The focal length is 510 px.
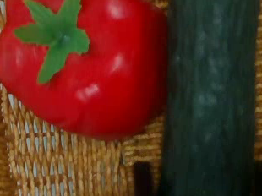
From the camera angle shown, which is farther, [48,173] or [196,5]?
[48,173]

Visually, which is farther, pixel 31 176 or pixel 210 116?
pixel 31 176

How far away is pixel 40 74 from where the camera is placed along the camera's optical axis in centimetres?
20.8

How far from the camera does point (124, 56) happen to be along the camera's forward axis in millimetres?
201

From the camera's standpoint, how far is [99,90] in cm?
20.3

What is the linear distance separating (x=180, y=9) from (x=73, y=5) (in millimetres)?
53

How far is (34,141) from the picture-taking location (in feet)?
0.822

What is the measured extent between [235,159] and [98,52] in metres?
0.070

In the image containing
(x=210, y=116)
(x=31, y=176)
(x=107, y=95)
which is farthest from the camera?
(x=31, y=176)

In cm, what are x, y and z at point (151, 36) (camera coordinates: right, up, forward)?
(0.8, 2.4, 20.4)

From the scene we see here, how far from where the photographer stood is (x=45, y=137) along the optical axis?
10.04 inches

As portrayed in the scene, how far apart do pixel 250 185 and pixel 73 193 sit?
10.4 centimetres

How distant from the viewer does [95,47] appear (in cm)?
20.3

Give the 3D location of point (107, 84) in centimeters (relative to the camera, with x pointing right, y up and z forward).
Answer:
(-0.9, 0.6, 20.2)

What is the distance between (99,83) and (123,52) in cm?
1.5

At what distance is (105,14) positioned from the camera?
8.01 inches

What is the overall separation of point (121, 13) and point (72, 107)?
0.043 metres

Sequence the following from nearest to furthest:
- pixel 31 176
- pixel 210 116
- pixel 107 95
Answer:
1. pixel 210 116
2. pixel 107 95
3. pixel 31 176

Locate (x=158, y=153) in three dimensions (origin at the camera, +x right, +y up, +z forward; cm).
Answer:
(1.3, -2.7, 24.9)

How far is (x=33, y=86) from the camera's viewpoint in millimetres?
212

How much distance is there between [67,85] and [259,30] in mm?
88

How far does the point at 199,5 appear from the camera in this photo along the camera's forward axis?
167 mm

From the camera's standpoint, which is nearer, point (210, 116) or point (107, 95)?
point (210, 116)
